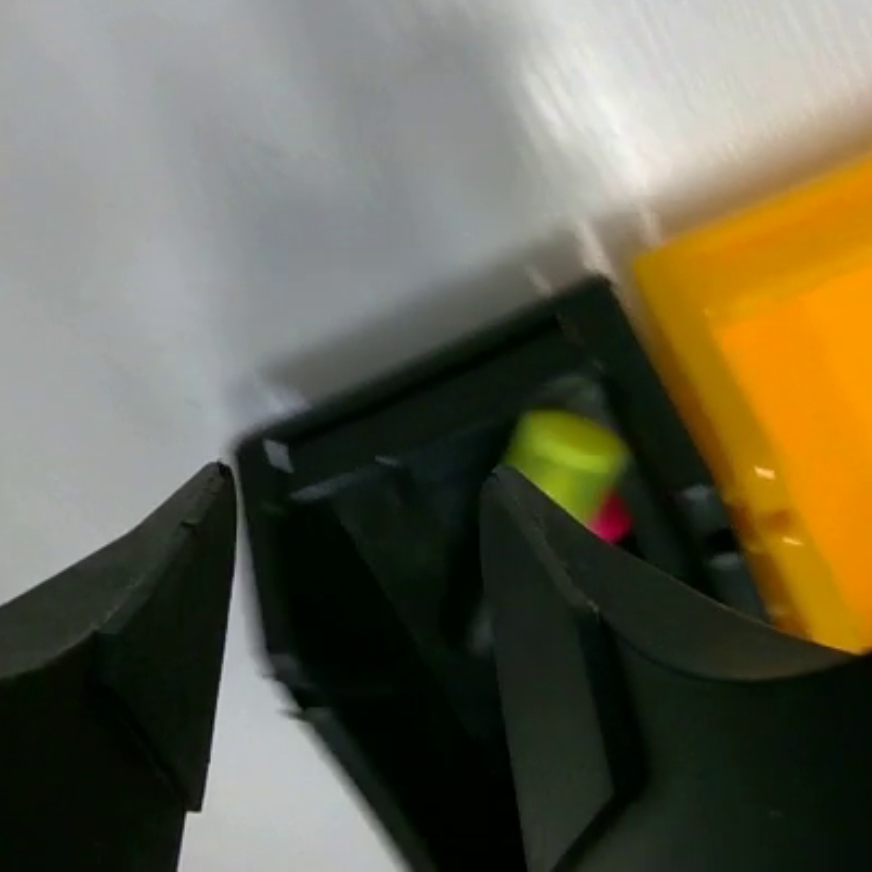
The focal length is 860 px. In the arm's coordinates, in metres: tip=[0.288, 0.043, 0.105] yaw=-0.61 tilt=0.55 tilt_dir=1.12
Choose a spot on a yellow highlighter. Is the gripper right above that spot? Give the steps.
Yellow highlighter: at (571, 458)
Where the gripper would land: (399, 312)
Offset right in the image: about 0.049 m
Offset up in the image: about -0.030 m
Image right, in the arm's axes = (cos(yaw), sin(yaw)) = (cos(-0.61), sin(-0.61)) = (0.820, -0.573)
Image up, in the arm's axes = (-sin(yaw), cos(yaw)) = (0.573, 0.820)
Move = offset right * image right + offset up * image up = 0.049 * (0.820, -0.573) + (-0.030) * (0.573, 0.820) = (0.023, -0.053) m
Goal = tip + move = (0.288, 0.043) + (0.023, -0.053) = (0.311, -0.010) m
Length of the move = sqrt(0.023^2 + (-0.053)^2) = 0.058 m
Lined up (within 0.02 m)? 0.058 >= 0.02, so no
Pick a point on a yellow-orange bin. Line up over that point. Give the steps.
Yellow-orange bin: at (851, 339)
Where the gripper would land: (399, 312)
Offset right in the image: about 0.136 m
Offset up in the image: about -0.005 m
Image right, in the arm's axes = (cos(yaw), sin(yaw)) = (cos(-0.61), sin(-0.61)) = (0.820, -0.573)
Image up, in the arm's axes = (-sin(yaw), cos(yaw)) = (0.573, 0.820)
Move = offset right * image right + offset up * image up = 0.136 * (0.820, -0.573) + (-0.005) * (0.573, 0.820) = (0.109, -0.082) m
Goal = tip + move = (0.288, 0.043) + (0.109, -0.082) = (0.397, -0.039) m
Length of the move = sqrt(0.109^2 + (-0.082)^2) = 0.136 m
Lined up before the move (within 0.02 m)? 0.136 >= 0.02, so no
